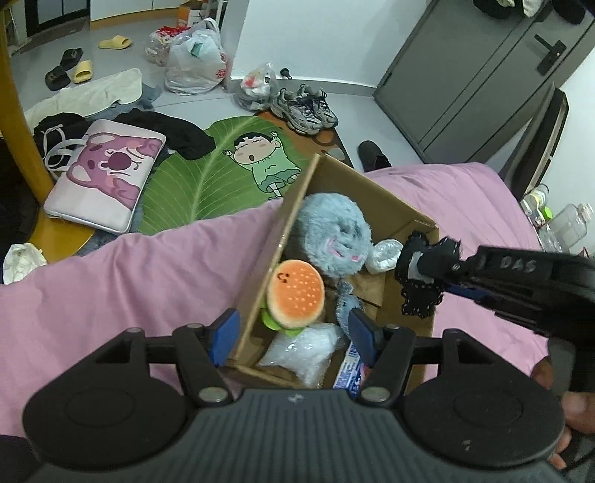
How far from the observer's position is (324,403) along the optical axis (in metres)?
0.057

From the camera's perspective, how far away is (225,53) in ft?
3.102

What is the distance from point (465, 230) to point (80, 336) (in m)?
0.554

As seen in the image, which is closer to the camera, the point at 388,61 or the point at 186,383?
the point at 186,383

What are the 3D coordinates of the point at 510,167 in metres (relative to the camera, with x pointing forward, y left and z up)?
(0.602, -0.632, 0.235)

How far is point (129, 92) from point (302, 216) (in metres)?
1.143

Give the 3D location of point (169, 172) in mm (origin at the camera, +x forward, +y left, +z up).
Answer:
(788, 394, 237)

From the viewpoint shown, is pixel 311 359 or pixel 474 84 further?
pixel 474 84

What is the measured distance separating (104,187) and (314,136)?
32.22 inches

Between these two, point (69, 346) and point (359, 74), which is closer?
point (69, 346)

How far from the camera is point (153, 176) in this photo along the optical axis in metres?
0.760

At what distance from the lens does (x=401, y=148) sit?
129.1cm

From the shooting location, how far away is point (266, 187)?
89.0 centimetres

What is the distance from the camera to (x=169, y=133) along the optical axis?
32.54 inches

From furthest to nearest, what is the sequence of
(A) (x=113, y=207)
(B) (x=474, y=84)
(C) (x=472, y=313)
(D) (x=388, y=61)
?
(D) (x=388, y=61) > (B) (x=474, y=84) > (A) (x=113, y=207) > (C) (x=472, y=313)

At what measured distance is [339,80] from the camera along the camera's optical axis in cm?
126.3

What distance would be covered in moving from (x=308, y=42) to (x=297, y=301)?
4.016ft

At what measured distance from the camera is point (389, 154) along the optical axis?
1224 millimetres

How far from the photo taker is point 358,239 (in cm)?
26.1

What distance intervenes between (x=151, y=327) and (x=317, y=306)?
0.145 metres

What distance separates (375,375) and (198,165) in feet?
2.966

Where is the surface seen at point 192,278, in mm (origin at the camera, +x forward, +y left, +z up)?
(245, 95, -28)

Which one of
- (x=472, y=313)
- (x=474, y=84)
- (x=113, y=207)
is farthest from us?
(x=474, y=84)
